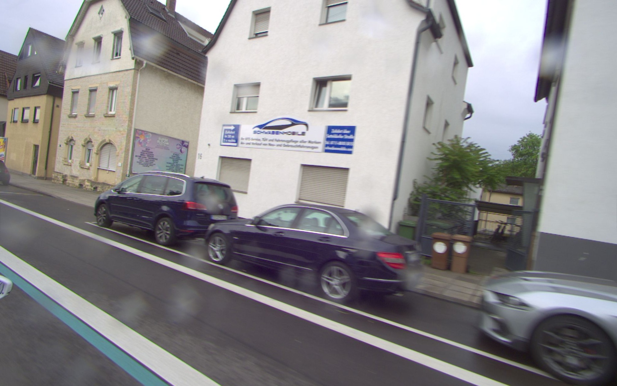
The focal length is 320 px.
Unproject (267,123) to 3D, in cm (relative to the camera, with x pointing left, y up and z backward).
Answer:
(165, 292, -1232)

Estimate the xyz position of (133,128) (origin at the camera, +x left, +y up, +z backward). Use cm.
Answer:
(1035, 414, -1856)

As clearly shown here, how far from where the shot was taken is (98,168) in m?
20.5

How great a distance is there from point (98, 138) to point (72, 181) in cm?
421

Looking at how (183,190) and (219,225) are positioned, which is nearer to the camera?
(219,225)

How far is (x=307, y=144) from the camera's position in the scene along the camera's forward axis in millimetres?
11192

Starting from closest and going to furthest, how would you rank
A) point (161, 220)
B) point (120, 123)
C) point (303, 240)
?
point (303, 240) < point (161, 220) < point (120, 123)

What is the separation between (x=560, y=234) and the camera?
7.32 metres

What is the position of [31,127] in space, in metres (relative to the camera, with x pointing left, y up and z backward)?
(23.80, 6.14, -27.15)

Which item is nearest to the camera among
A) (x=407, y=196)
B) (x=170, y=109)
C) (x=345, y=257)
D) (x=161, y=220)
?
(x=345, y=257)

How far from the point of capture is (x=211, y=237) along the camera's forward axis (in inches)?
265

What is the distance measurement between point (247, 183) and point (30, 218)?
6794 millimetres

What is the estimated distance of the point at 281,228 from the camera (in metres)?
5.68

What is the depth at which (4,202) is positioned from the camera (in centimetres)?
1182

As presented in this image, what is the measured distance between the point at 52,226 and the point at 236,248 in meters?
5.48

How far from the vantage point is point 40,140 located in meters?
25.9

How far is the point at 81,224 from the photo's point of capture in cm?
929

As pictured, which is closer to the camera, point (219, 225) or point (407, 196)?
point (219, 225)

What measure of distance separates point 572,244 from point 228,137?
1186 centimetres

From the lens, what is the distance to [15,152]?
96.2 feet

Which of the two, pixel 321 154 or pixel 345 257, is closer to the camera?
pixel 345 257

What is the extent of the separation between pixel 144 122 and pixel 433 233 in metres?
17.5

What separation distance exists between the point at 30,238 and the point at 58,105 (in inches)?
999
